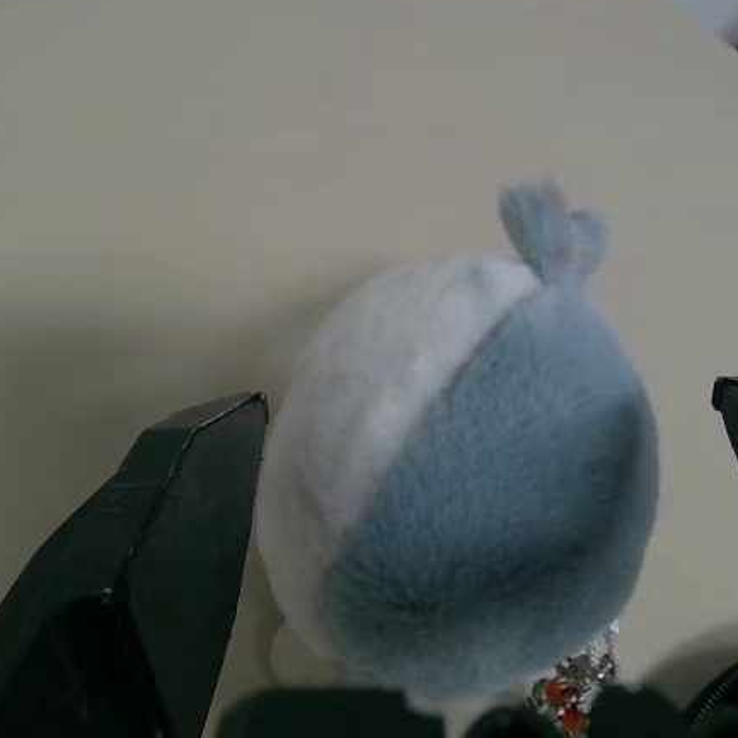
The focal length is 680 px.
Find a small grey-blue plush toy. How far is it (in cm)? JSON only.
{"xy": [455, 495], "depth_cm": 8.5}
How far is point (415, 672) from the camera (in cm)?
8.4
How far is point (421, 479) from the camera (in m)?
0.09
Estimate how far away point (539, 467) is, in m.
0.09
